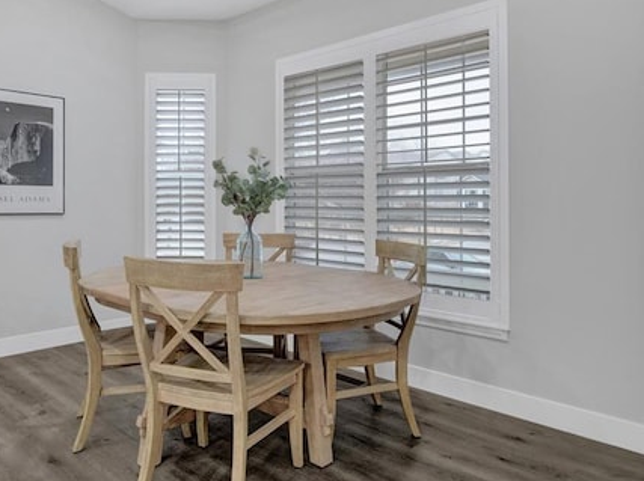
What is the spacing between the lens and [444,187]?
325 centimetres

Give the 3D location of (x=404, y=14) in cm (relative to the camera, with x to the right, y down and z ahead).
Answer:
(54, -149, 340)

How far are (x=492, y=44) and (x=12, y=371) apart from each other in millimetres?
3772

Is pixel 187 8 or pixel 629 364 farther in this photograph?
pixel 187 8

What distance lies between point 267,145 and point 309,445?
2.61 metres

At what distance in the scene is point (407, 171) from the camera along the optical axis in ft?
11.2

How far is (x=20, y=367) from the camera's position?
373 cm

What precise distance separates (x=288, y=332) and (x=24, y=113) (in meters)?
3.21

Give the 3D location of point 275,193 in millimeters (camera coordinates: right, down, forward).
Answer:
(-248, -248, 2738)

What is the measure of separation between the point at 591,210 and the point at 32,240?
12.8 ft

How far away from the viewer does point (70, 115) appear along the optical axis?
4238 millimetres

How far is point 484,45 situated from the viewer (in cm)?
303

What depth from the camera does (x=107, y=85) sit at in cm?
447

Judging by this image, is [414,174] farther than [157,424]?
Yes

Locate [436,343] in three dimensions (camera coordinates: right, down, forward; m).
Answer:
(0.70, 0.63, 3.36)

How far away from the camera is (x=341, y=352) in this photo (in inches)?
101

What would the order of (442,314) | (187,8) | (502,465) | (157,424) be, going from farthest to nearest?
(187,8) → (442,314) → (502,465) → (157,424)

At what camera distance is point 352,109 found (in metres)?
3.75

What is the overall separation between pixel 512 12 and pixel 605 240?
132 cm

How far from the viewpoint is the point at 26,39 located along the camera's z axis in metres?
3.93

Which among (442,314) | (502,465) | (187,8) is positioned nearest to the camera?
(502,465)

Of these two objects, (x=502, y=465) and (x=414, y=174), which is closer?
(x=502, y=465)

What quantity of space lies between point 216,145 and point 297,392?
2.94 meters
